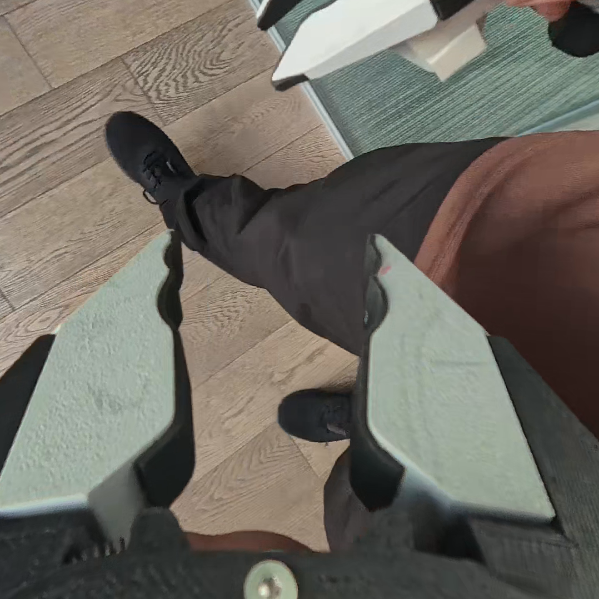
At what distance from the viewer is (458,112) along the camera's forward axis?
1.14 m

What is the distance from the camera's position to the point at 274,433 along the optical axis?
100.9cm

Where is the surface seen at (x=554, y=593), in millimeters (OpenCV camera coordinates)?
(30, 35, 57)

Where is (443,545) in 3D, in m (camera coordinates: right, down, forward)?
(0.021, 0.036, 0.069)

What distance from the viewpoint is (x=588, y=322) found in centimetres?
18.4

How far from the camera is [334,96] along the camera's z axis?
104.3cm

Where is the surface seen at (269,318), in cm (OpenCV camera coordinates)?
(-7.4, 3.9, 100.0)

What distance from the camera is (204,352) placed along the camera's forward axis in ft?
3.15

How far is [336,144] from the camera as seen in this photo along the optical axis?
3.414 ft

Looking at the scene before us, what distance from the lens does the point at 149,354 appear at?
86mm

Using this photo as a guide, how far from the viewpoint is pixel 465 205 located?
26.7 cm

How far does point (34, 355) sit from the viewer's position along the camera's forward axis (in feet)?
0.28
